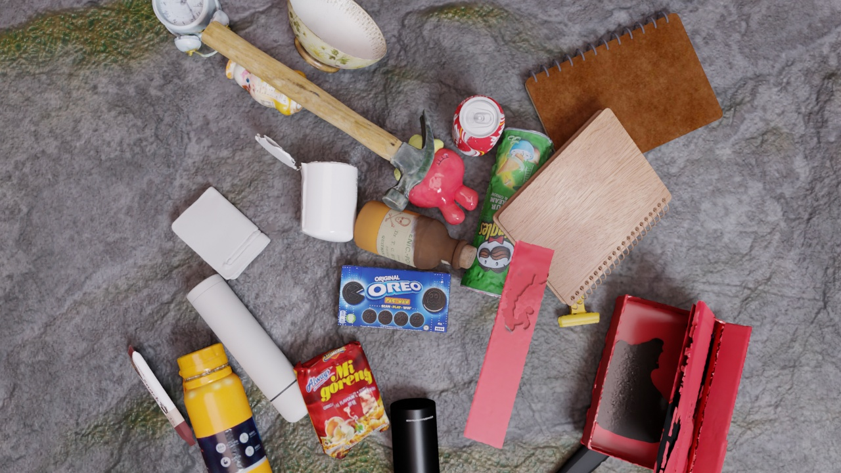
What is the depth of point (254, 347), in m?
0.788
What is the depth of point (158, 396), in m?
0.812
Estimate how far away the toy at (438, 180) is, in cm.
81.6
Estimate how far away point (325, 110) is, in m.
0.755
